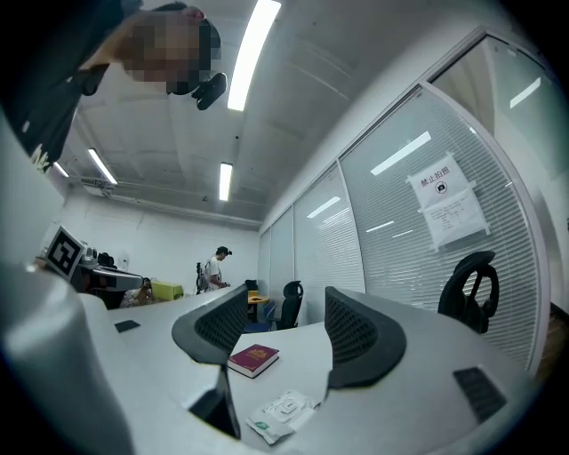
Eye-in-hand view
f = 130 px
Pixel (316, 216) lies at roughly 1.59 metres from the camera.
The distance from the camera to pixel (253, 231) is 4.24 metres.
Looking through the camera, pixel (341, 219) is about 1.21 metres away.
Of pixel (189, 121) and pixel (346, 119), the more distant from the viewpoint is pixel (189, 121).
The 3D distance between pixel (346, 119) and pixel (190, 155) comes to 3.27 metres.
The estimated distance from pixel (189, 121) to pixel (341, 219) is 3.13 metres.
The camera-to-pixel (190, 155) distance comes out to 2.61 metres.
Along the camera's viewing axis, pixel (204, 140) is 2.34 metres out.
